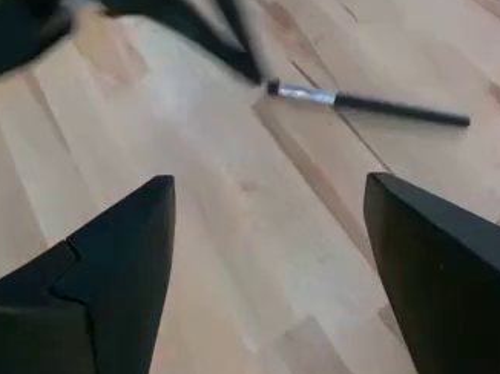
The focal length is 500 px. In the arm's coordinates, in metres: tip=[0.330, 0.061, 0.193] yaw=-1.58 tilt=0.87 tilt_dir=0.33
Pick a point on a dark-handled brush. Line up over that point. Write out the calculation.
Dark-handled brush: pixel (368, 108)
Where the gripper would land: (383, 294)
Error right in the image ≈ 0.004 m
Error up in the image ≈ 0.116 m
Image right, in the arm's axes = (cos(yaw), sin(yaw)) = (cos(-1.58), sin(-1.58)) = (-0.009, -1.000)
Image up, in the arm's axes = (-sin(yaw), cos(yaw)) = (1.000, -0.009)
Move = error right × image right + error up × image up = 0.004 × (-0.009, -1.000) + 0.116 × (1.000, -0.009) = (0.116, -0.005) m
New position = tip + move = (0.330, 0.061) + (0.116, -0.005) = (0.446, 0.056) m
Distance to move = √(0.116² + (-0.005)²) = 0.116 m
Lined up before the move (within 0.02 m)? 0.116 ≥ 0.02, so no
